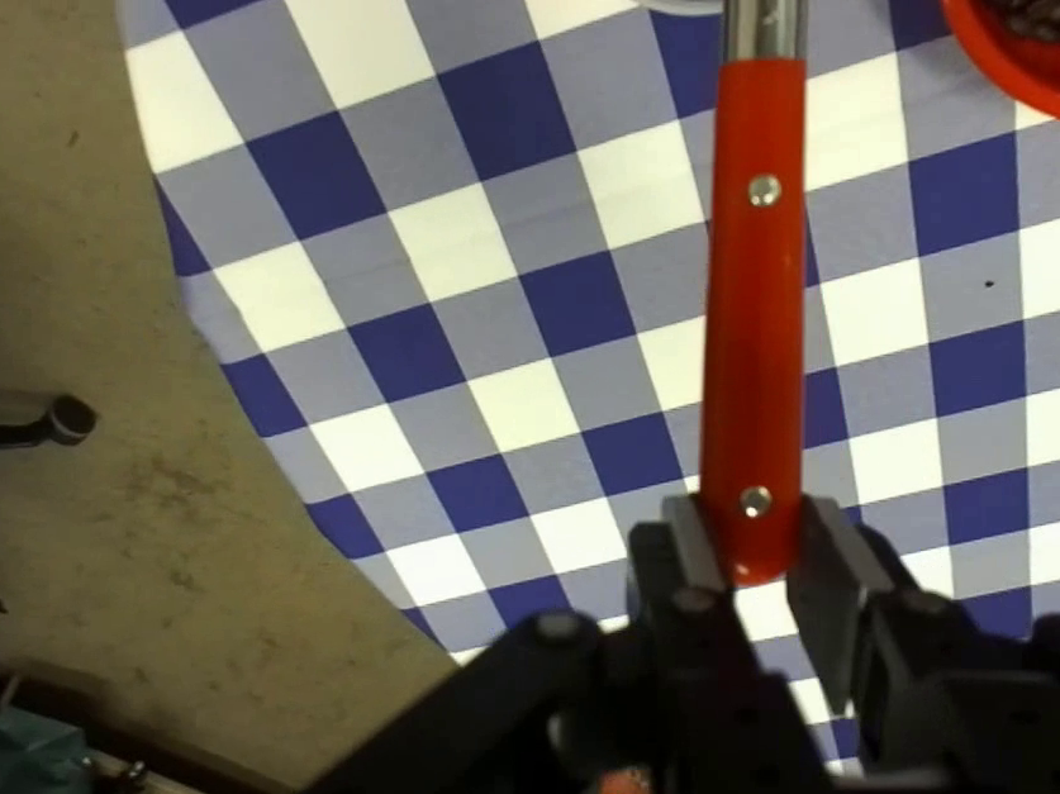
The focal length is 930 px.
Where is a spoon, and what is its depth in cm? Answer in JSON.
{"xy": [756, 290], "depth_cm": 14.2}
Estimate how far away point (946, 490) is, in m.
0.467
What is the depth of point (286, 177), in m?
0.378
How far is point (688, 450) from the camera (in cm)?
45.6
